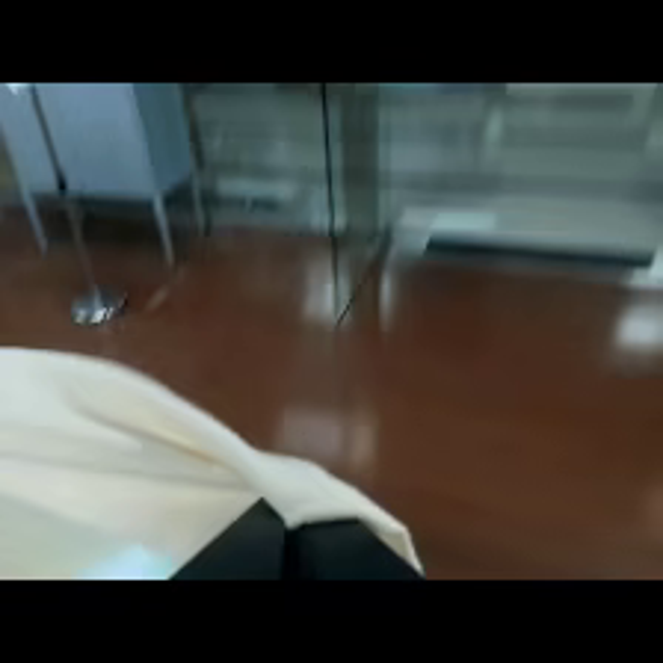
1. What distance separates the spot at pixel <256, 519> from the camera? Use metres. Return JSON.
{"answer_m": 0.163}
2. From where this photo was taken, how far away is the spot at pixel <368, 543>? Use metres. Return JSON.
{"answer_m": 0.149}
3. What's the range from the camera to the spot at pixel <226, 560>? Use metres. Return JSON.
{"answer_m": 0.138}
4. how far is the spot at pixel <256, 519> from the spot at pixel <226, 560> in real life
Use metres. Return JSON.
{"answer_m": 0.026}
